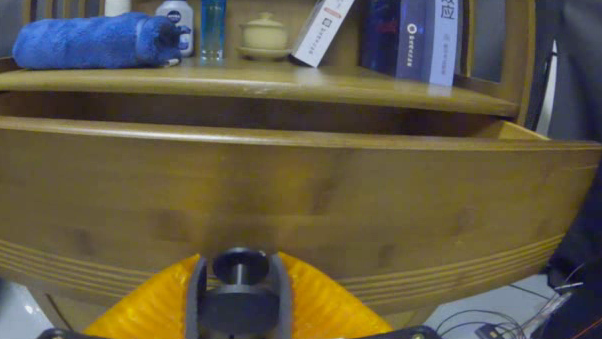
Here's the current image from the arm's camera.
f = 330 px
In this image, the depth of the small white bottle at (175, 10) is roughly 41.8 cm.
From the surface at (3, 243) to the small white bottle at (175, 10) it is 44.5 cm.
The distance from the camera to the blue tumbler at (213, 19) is 43.0 cm.
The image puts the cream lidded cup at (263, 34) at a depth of 43.0 cm.
